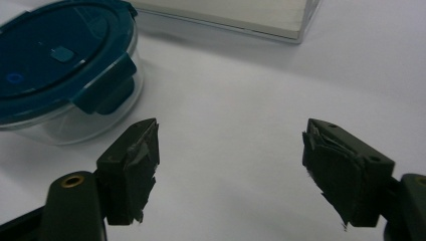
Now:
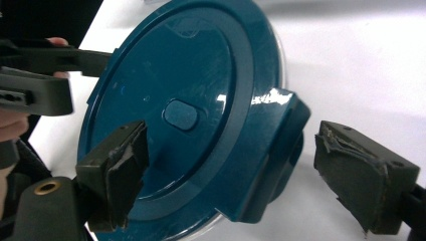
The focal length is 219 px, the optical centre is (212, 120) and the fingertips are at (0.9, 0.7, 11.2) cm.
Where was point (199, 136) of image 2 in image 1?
[71, 66]
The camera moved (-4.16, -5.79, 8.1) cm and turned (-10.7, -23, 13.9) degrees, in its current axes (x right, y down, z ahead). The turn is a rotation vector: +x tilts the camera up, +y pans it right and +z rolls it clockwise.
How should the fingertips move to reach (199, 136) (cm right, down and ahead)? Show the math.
Match in image 1: (71, 66)
Lens distortion: small
With the camera's turn undone = (71, 66) rotated by (10.7, 23, -13.9) degrees = (158, 55)
Parallax in y = 55 - 136 = -81 px
Pixels from centre = 55 - 120 = -65 px
Depth = (focal length * move down - pixels from centre * move ahead) / parallax = (219 * (-5.79) - (-65) * 8.1) / (-81) = (-1268.01 - (-526.5)) / (-81) = -741.51 / (-81) = 9.2 cm
Right of the camera = (x - centre x) * depth / focal length = (199 - 212) * 9.2 / 219 = -0.5 cm
Down from the camera = (y - centre y) * depth / focal length = (136 - 120) * 9.2 / 219 = 0.7 cm
From the fingertips = (right, down, depth) - fingertips = (-0.5, 0.7, 9.2) - (0.9, 0.7, 11.2) = (-1.4, 0.0, -2.0) cm
Would the fingertips close on that exact spot? yes
